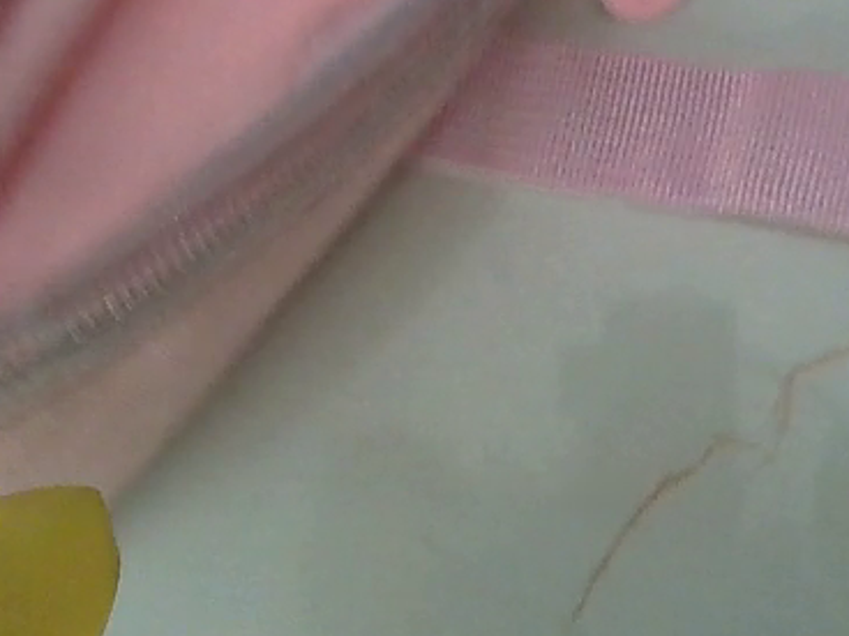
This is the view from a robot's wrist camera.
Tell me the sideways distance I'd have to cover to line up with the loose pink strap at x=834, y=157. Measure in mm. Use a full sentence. I need to move sideways to line up with the loose pink strap at x=834, y=157, and the move is 43mm right.
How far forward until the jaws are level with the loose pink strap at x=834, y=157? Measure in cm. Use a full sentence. The axial distance from the jaws to the loose pink strap at x=834, y=157 is 6.5cm.
